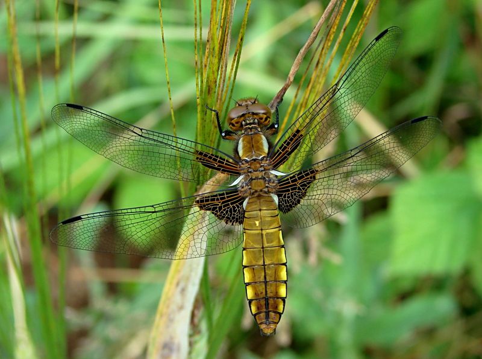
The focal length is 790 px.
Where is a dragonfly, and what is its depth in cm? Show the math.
Location: (246, 178)
Edge pixels: (50, 235), (438, 123)
Size in the image = sqrt((438 - 50)**2 + (235 - 123)**2) = 404 px
Actual size ~ 7.4 cm
Depth = focal length * actual size / size in the image = 790 * 7.4 / 404 = 14.5 cm
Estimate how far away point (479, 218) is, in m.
0.20
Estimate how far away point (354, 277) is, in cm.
18.6
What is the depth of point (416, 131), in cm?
14.5
